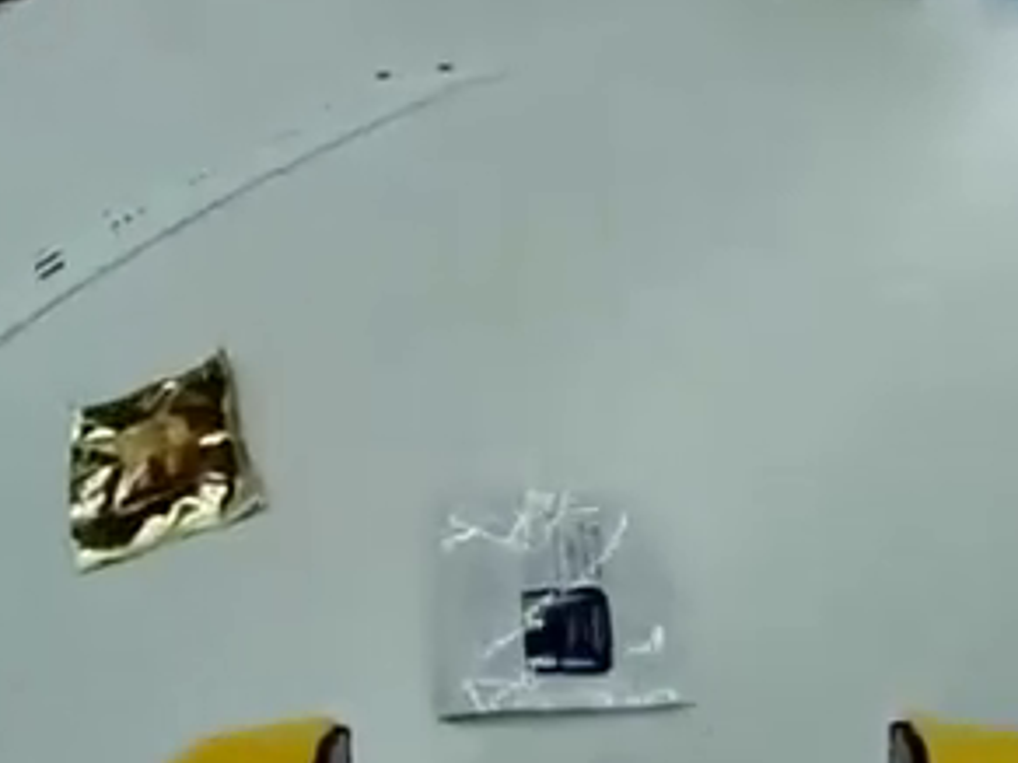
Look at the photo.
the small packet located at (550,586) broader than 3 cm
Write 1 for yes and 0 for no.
1

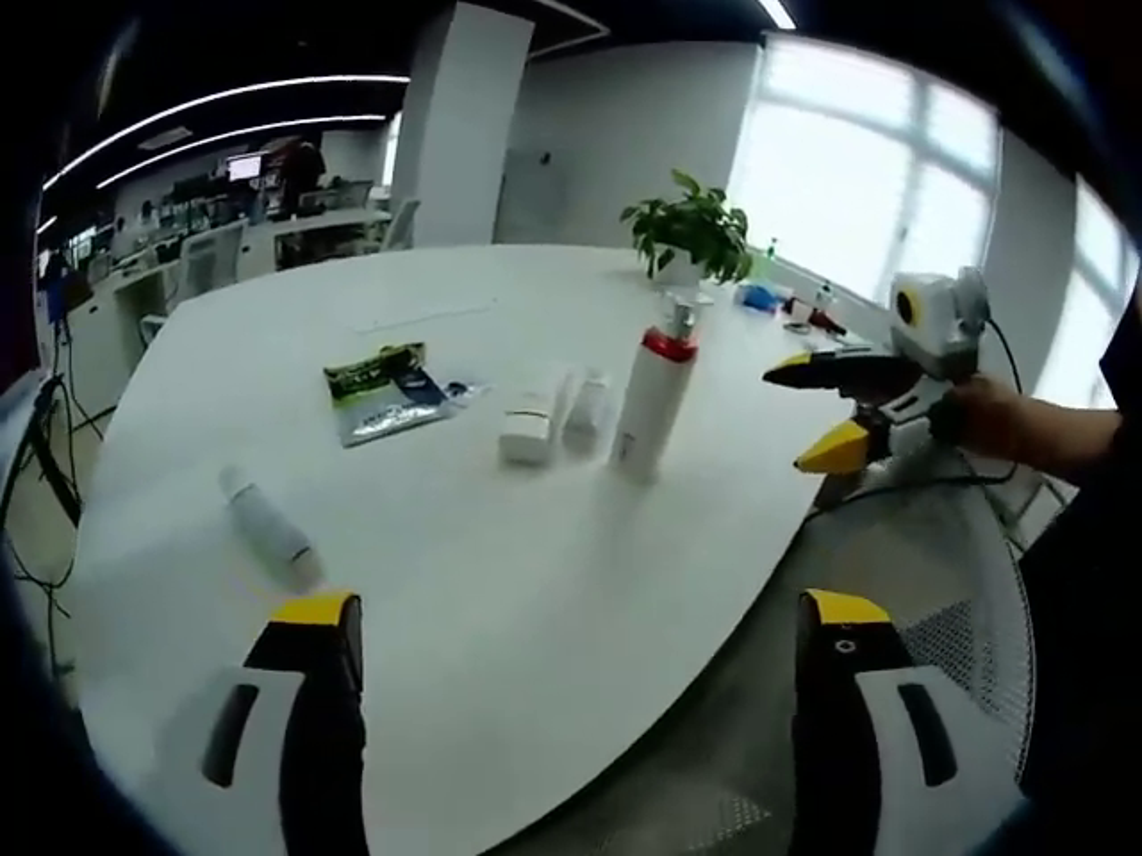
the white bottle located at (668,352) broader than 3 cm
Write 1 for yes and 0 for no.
1

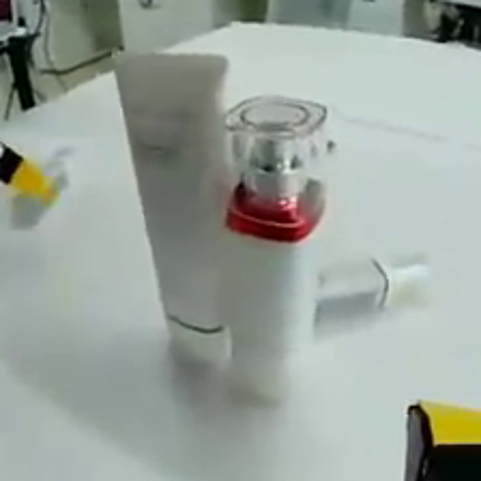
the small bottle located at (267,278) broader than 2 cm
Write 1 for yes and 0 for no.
1

